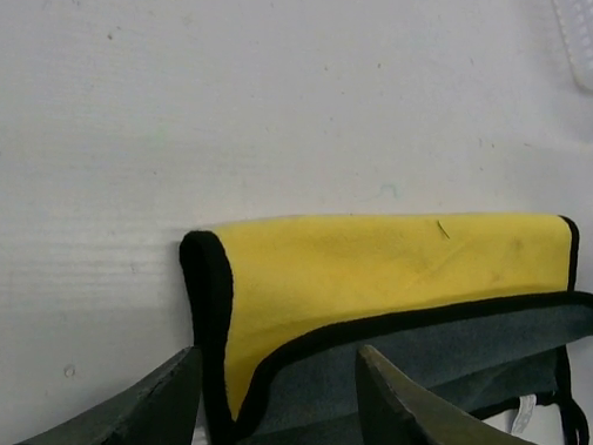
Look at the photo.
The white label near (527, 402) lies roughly 0.240 m from the fingertips.
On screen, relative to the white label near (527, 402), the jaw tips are higher.
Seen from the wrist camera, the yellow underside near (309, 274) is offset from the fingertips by 0.011 m right.
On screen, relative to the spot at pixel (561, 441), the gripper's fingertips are higher.
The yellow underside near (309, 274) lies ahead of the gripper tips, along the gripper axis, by 0.068 m.
